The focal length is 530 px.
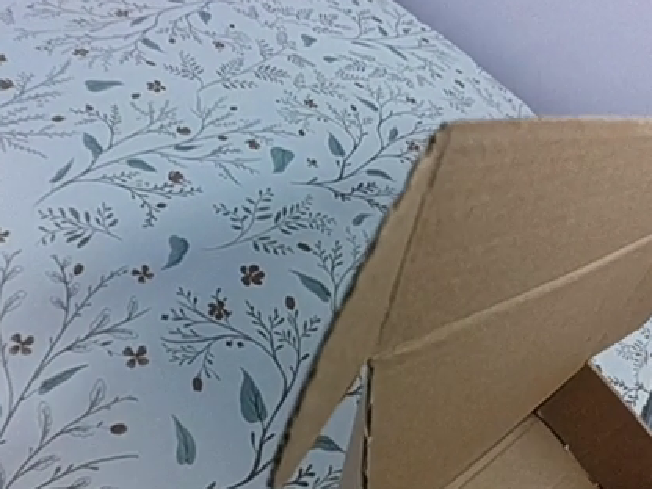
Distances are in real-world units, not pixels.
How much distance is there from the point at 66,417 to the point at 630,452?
28.3 cm

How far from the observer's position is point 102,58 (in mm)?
421

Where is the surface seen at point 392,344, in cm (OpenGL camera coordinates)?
(1.2, -1.7, -9.2)

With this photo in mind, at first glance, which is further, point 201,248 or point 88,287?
point 201,248

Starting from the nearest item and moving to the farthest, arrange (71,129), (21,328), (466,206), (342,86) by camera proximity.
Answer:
(466,206) < (21,328) < (71,129) < (342,86)

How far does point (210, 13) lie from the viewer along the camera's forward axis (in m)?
0.539

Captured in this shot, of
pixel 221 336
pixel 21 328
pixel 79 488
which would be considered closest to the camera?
pixel 79 488

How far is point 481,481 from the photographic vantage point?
224 mm

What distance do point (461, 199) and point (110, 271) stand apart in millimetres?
265

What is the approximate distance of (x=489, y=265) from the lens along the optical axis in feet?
0.300

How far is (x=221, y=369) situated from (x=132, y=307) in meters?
0.061

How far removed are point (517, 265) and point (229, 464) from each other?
201mm

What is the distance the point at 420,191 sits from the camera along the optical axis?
6.8cm

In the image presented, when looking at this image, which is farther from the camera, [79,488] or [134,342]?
[134,342]

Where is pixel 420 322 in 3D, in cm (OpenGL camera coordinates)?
(1.7, -1.4, -9.2)

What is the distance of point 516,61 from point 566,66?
8.1cm

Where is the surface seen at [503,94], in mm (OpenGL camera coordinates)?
(244, 211, -696)

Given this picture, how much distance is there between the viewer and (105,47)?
17.04 inches

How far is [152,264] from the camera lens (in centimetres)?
30.8

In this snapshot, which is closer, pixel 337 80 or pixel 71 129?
pixel 71 129

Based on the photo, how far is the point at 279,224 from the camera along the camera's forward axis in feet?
1.210

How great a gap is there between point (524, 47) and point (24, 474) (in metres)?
0.794

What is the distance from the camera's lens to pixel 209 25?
20.37 inches
